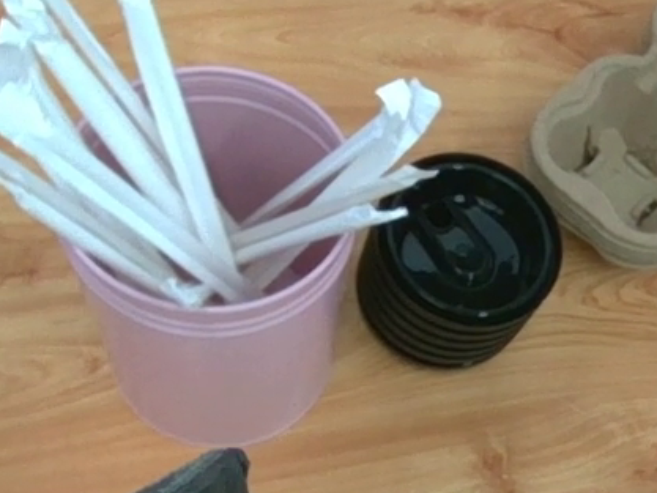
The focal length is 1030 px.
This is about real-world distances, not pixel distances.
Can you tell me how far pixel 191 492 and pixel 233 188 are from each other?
0.331m

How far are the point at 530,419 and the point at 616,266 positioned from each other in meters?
0.108

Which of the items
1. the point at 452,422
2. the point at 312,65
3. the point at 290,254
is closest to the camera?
the point at 290,254

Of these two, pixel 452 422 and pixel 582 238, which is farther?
pixel 582 238

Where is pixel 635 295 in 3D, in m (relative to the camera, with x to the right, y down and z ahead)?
(0.172, 0.026, 0.556)

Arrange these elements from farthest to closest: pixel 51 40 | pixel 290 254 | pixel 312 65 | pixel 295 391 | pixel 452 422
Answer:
pixel 312 65 > pixel 452 422 > pixel 295 391 > pixel 290 254 > pixel 51 40

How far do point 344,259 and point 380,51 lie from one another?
25.3 cm

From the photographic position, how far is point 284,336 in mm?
405

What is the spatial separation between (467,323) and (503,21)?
253 mm

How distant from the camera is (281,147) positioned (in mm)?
432

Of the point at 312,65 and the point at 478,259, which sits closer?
the point at 478,259

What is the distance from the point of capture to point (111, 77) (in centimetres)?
39.0

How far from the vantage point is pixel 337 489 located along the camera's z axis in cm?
49.8

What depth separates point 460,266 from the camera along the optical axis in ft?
1.591

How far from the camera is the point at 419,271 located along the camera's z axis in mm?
485

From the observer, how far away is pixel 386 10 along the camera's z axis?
0.635 meters

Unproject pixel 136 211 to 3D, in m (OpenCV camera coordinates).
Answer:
(-0.063, -0.011, 0.371)

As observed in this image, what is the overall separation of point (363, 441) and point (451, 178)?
0.448ft

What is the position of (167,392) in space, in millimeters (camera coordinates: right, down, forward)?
(-66, 63, 449)

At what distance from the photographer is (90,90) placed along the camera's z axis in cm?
37.9

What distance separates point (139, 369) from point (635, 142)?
11.83 inches

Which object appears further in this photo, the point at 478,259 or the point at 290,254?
the point at 478,259

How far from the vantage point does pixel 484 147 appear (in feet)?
1.950
